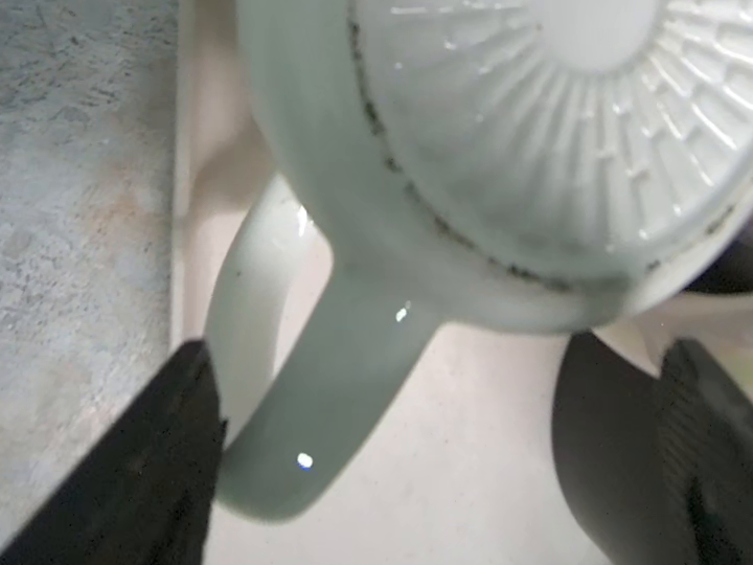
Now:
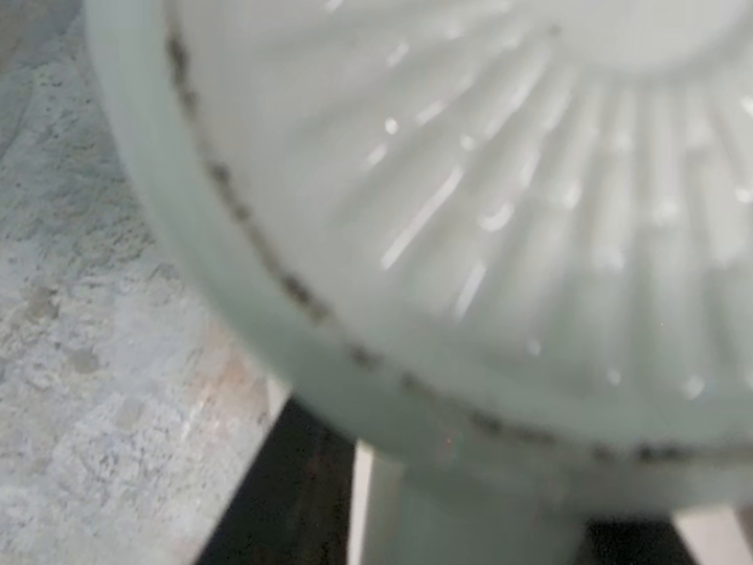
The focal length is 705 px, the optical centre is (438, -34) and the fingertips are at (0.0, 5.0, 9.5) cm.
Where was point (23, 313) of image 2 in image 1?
out of view
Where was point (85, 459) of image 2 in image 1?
out of view
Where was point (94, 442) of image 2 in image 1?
out of view
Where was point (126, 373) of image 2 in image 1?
[18, 205]
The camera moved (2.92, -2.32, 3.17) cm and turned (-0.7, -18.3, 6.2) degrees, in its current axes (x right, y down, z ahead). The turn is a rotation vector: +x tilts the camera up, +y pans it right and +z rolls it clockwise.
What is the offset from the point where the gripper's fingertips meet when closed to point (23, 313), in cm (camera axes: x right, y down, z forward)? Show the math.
Match in image 1: out of view, so can't triangulate
Estimated depth ≈ 13.9 cm
Right of the camera ≈ -8.2 cm
Down from the camera ≈ 6.4 cm
From the fingertips = (right, down, depth) - fingertips = (-8.2, 6.4, 13.9) - (0.0, 5.0, 9.5) = (-8.2, 1.4, 4.4) cm
Between the fingers? no
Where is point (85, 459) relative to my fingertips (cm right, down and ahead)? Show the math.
Match in image 1: out of view, so can't triangulate
Estimated depth ≈ 13.9 cm
Right of the camera ≈ -7.0 cm
Down from the camera ≈ 9.1 cm
From the fingertips = (right, down, depth) - fingertips = (-7.0, 9.1, 13.9) - (0.0, 5.0, 9.5) = (-7.0, 4.1, 4.4) cm
Between the fingers? no
